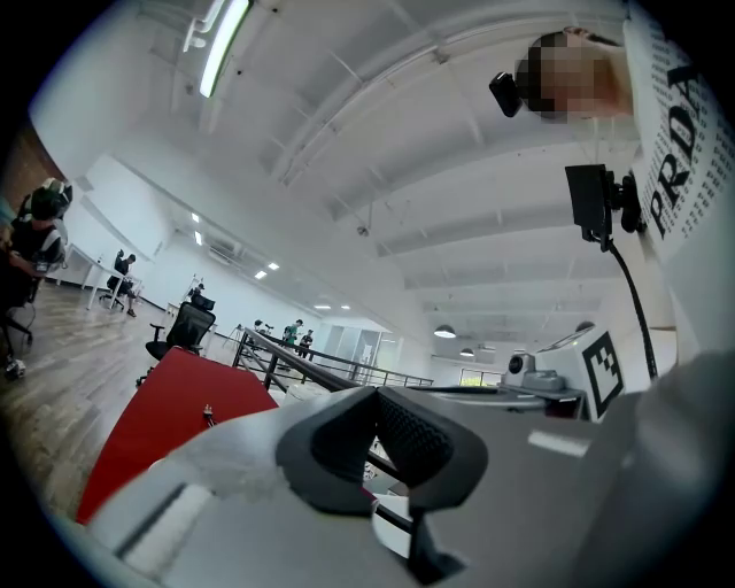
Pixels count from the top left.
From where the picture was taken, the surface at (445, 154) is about 1.7m away.
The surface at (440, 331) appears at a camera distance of 3.5m.
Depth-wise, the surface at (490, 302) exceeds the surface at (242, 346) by 2.2m.
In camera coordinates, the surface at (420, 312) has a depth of 5.5m.
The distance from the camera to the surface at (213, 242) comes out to 4.1m.
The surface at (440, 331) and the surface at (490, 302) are 2.1m apart.
